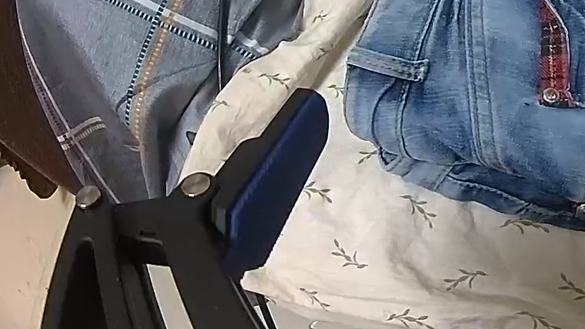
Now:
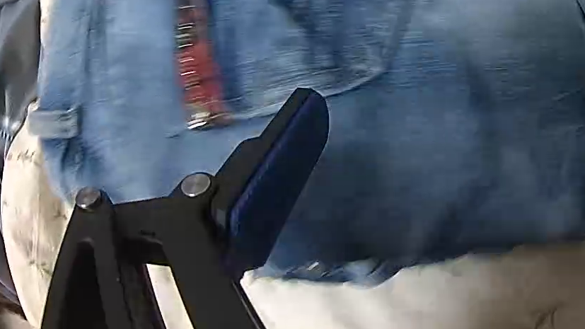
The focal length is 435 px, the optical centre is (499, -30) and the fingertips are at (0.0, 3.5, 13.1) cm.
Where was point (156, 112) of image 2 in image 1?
[510, 85]
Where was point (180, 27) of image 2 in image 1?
[549, 40]
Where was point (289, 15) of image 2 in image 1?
out of view
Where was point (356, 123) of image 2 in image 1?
out of view
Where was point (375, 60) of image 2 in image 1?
out of view
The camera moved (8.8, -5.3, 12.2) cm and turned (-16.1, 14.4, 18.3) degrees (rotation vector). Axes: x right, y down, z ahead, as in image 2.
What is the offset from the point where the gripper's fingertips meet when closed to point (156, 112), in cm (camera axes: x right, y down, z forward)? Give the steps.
Same point in image 1: (510, 85)
Lens distortion: too large to triangulate
Estimated depth ≈ 12.1 cm
Right of the camera ≈ -13.1 cm
Down from the camera ≈ 5.4 cm
From the fingertips = (right, down, depth) − fingertips = (-13.1, 5.4, 12.1) − (0.0, 3.5, 13.1) = (-13.1, 1.9, -1.0) cm
Between the fingers? no
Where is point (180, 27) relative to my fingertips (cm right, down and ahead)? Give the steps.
Same point in image 1: (549, 40)
Lens distortion: too large to triangulate
Estimated depth ≈ 13.7 cm
Right of the camera ≈ -12.6 cm
Down from the camera ≈ 2.3 cm
From the fingertips = (right, down, depth) − fingertips = (-12.6, 2.3, 13.7) − (0.0, 3.5, 13.1) = (-12.6, -1.2, 0.6) cm
Between the fingers? no
